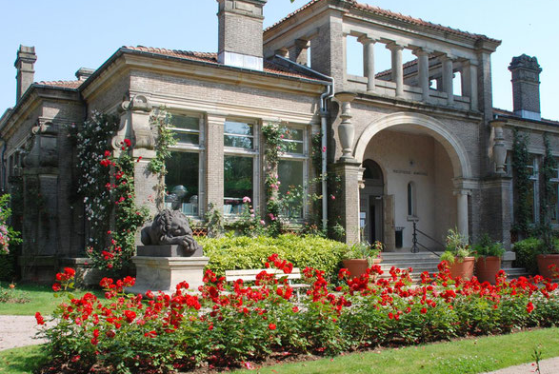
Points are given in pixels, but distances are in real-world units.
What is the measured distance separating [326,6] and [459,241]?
7.72 metres

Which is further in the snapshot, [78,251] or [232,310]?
[78,251]

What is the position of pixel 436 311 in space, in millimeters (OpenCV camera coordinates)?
(2150, 1707, 8062)

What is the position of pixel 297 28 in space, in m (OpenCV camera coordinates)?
(0.58, -5.06, 18.75)

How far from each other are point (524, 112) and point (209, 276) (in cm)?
1970

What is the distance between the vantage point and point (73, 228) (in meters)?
16.9

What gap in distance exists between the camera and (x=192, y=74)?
14.8 meters

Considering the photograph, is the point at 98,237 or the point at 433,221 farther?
the point at 433,221

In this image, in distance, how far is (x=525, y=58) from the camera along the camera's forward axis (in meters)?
24.2

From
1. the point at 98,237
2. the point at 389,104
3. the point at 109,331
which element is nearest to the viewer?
the point at 109,331

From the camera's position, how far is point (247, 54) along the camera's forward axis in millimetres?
16097

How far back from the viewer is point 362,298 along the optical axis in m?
8.24

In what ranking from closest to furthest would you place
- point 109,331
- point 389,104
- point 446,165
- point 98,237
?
point 109,331 → point 98,237 → point 389,104 → point 446,165

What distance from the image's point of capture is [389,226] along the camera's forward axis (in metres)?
21.0

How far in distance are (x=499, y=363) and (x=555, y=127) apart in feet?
62.0

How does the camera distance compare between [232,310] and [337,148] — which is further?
[337,148]

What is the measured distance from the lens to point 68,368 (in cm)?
614

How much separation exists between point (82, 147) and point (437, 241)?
12786 mm

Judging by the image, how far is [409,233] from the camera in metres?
21.5

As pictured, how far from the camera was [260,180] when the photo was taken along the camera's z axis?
15900 millimetres

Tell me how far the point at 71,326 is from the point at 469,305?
5.40 m

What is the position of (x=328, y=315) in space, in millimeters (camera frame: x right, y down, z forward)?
(593, 1568, 7224)

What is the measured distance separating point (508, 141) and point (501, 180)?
2.74 m
